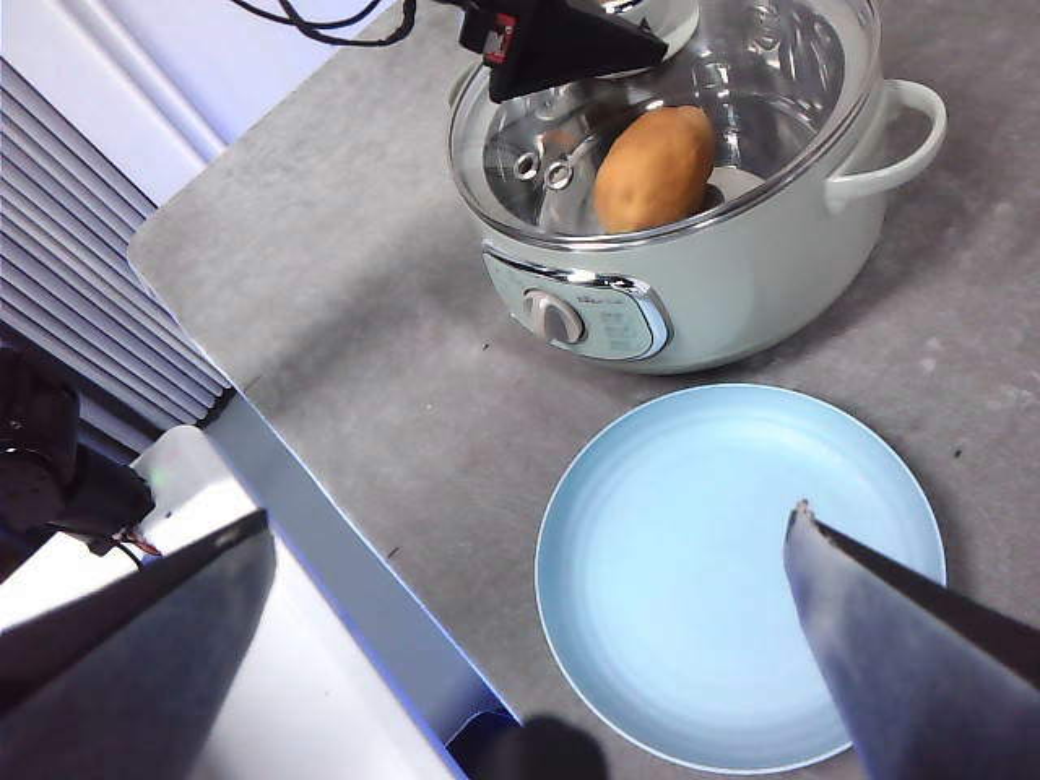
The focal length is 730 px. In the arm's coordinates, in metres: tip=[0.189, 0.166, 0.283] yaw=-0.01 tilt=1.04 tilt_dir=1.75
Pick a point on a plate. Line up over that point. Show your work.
Plate: pixel (667, 605)
Where the gripper would land: (699, 777)
Offset right in the image ≈ -0.006 m
Offset up in the image ≈ 0.080 m
Image right, in the arm's axes = (cos(yaw), sin(yaw)) = (cos(-0.01), sin(-0.01)) = (1.000, -0.010)
Image up, in the arm's axes = (-sin(yaw), cos(yaw)) = (0.010, 1.000)
Move = offset right · image right + offset up · image up = -0.006 · (1.000, -0.010) + 0.080 · (0.010, 1.000) = (-0.005, 0.080) m
New position = tip + move = (0.189, 0.166) + (-0.005, 0.080) = (0.184, 0.246) m
Length of the move = √((-0.005)² + 0.080²) = 0.080 m
Lined up before moving (within 0.02 m)? 0.080 ≥ 0.02, so no
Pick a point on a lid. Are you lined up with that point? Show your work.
Lid: pixel (777, 72)
Where the gripper would land: (699, 777)
Offset right in the image ≈ 0.107 m
Offset up in the image ≈ 0.372 m
Image right, in the arm's axes = (cos(yaw), sin(yaw)) = (cos(-0.01), sin(-0.01)) = (1.000, -0.010)
Image up, in the arm's axes = (-sin(yaw), cos(yaw)) = (0.010, 1.000)
Move = offset right · image right + offset up · image up = 0.107 · (1.000, -0.010) + 0.372 · (0.010, 1.000) = (0.111, 0.371) m
New position = tip + move = (0.189, 0.166) + (0.111, 0.371) = (0.300, 0.537) m
Length of the move = √(0.111² + 0.371²) = 0.387 m
Lined up (within 0.02 m)? 0.387 ≥ 0.02, so no
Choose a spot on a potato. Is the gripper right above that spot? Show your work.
Potato: pixel (652, 179)
Where the gripper would land: (699, 777)
Offset right in the image ≈ 0.023 m (measured parallel to the ground, though from here the point appears left of the landing spot)
Offset up in the image ≈ 0.286 m
Image right, in the arm's axes = (cos(yaw), sin(yaw)) = (cos(-0.01), sin(-0.01)) = (1.000, -0.010)
Image up, in the arm's axes = (-sin(yaw), cos(yaw)) = (0.010, 1.000)
Move = offset right · image right + offset up · image up = 0.023 · (1.000, -0.010) + 0.286 · (0.010, 1.000) = (0.026, 0.286) m
New position = tip + move = (0.189, 0.166) + (0.026, 0.286) = (0.215, 0.452) m
Length of the move = √(0.026² + 0.286²) = 0.287 m
Lined up (within 0.02 m)? 0.287 ≥ 0.02, so no
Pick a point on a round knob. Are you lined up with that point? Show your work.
Round knob: pixel (554, 320)
Where the gripper would land: (699, 777)
Offset right in the image ≈ -0.041 m
Offset up in the image ≈ 0.215 m
Image right, in the arm's axes = (cos(yaw), sin(yaw)) = (cos(-0.01), sin(-0.01)) = (1.000, -0.010)
Image up, in the arm's axes = (-sin(yaw), cos(yaw)) = (0.010, 1.000)
Move = offset right · image right + offset up · image up = -0.041 · (1.000, -0.010) + 0.215 · (0.010, 1.000) = (-0.039, 0.215) m
New position = tip + move = (0.189, 0.166) + (-0.039, 0.215) = (0.150, 0.381) m
Length of the move = √((-0.039)² + 0.215²) = 0.219 m
Lined up (within 0.02 m)? 0.219 ≥ 0.02, so no
